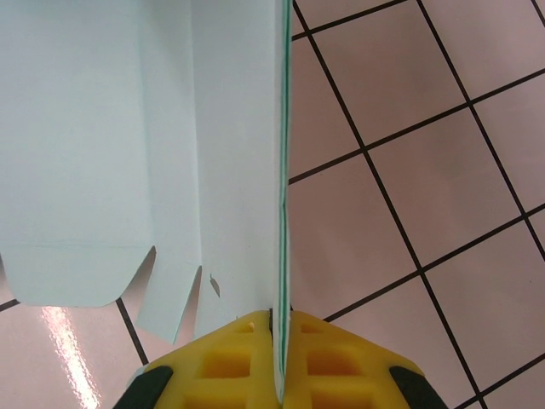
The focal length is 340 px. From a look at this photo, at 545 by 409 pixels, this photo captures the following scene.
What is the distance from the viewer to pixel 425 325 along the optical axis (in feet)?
0.801

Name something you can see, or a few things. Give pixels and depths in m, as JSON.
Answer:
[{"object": "box", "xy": [103, 137], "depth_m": 0.188}]

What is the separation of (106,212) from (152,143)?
0.052 meters

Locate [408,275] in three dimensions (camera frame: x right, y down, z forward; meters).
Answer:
(0.100, 0.050, 0.247)

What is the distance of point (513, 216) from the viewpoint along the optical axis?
10.35 inches

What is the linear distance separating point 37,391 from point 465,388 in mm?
289

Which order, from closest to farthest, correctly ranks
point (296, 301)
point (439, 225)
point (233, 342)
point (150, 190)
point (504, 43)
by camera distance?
point (233, 342)
point (150, 190)
point (296, 301)
point (439, 225)
point (504, 43)

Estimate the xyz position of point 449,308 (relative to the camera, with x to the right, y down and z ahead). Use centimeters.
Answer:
(13.1, 7.4, 24.8)

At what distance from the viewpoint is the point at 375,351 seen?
0.222 ft

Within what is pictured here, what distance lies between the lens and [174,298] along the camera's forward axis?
18.8cm

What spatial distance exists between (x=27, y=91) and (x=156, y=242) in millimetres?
107

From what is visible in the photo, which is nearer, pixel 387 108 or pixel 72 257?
pixel 72 257

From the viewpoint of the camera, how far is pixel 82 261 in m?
0.199

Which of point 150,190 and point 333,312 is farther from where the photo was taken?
point 333,312

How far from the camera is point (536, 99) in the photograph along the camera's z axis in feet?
0.909

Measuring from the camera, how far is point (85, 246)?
201mm

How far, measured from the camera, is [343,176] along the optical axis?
0.248m

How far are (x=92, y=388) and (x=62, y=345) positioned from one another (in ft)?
0.110
